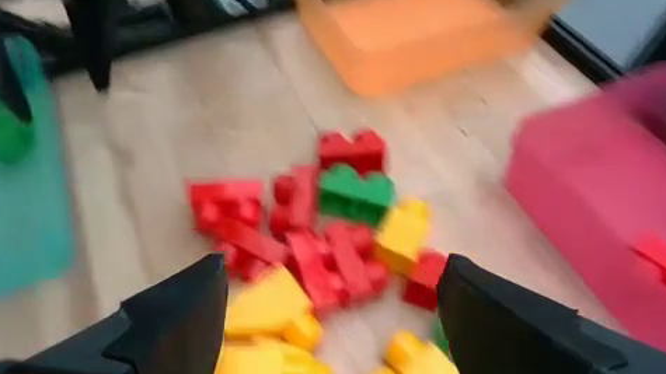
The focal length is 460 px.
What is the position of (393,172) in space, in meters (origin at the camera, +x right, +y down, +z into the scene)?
(0.055, -0.013, 0.434)

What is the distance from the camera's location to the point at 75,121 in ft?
1.51

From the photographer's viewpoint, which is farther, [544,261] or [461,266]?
[544,261]

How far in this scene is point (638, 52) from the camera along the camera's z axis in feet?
5.10

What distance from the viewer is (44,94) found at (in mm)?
429

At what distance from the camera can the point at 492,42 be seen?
0.50 meters

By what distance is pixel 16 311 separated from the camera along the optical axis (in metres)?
0.34

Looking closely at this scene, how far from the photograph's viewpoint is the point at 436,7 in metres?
0.58

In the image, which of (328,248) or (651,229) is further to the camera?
(651,229)

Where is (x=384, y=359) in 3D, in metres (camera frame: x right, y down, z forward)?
(0.037, 0.127, 0.335)

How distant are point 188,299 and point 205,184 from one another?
0.32 meters

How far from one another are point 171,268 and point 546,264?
0.31 metres

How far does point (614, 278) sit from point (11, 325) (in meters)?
0.46

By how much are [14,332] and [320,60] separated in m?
0.40

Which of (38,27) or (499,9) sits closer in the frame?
(38,27)

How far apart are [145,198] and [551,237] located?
358 millimetres

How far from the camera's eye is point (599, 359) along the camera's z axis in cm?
6.3

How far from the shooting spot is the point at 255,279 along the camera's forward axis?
0.34m

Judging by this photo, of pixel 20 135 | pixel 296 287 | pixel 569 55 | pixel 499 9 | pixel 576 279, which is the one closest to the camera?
pixel 296 287

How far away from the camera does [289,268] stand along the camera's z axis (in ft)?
1.15

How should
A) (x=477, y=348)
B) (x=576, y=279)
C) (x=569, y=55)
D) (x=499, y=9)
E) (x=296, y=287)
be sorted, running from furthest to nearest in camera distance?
1. (x=499, y=9)
2. (x=569, y=55)
3. (x=576, y=279)
4. (x=296, y=287)
5. (x=477, y=348)

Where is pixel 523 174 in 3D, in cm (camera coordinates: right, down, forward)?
(15.9, -1.0, 39.5)

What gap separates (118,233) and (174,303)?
0.35 meters
